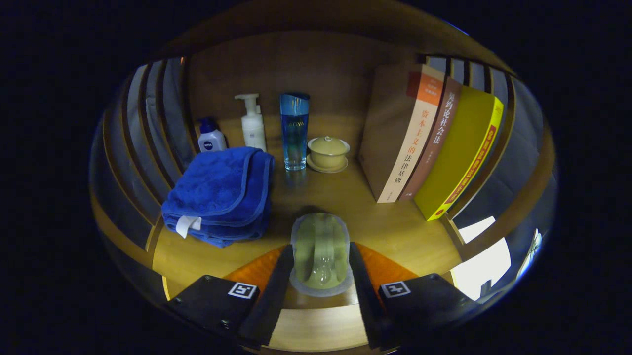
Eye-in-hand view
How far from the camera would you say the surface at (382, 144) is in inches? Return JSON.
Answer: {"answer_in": 10.5}
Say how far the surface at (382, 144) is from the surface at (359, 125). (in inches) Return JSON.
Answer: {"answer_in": 4.3}
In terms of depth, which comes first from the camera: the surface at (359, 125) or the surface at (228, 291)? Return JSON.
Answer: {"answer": "surface at (228, 291)"}
